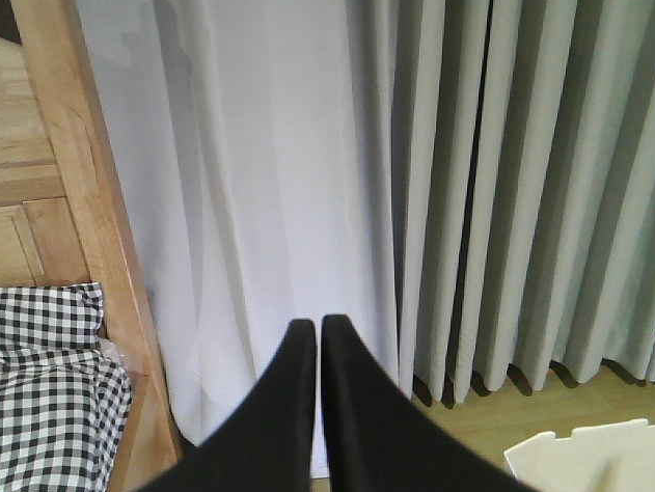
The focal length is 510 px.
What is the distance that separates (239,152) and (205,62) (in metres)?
0.144

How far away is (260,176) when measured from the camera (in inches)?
33.73

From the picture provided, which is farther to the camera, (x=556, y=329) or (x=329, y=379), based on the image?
(x=556, y=329)

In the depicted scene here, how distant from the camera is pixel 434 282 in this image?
117.4 cm

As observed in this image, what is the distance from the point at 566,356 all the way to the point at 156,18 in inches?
48.81

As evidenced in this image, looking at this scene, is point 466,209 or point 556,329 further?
point 556,329

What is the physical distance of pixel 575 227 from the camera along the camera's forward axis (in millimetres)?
1122

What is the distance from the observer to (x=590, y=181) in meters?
1.071

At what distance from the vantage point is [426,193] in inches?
40.63

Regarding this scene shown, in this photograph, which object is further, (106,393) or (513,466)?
(106,393)

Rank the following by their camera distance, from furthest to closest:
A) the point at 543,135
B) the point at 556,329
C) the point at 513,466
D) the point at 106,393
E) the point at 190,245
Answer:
the point at 556,329 → the point at 543,135 → the point at 190,245 → the point at 106,393 → the point at 513,466

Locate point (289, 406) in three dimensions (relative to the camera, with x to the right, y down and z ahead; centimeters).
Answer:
(-0.6, 2.5, 8.2)

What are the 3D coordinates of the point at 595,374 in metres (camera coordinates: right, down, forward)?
(0.684, 0.327, 1.358)

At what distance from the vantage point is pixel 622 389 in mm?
1367

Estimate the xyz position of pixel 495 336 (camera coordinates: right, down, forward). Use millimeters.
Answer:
(401, 216, 1255)

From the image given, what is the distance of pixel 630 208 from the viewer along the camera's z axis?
112.2 centimetres

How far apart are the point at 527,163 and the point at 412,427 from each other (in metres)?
1.061

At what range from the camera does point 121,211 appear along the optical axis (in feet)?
2.583

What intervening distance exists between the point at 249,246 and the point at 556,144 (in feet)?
2.248

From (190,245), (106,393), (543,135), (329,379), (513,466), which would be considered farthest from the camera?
(543,135)

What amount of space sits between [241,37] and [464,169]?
50.0 cm

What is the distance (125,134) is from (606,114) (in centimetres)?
90.8

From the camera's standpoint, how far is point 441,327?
3.956 feet
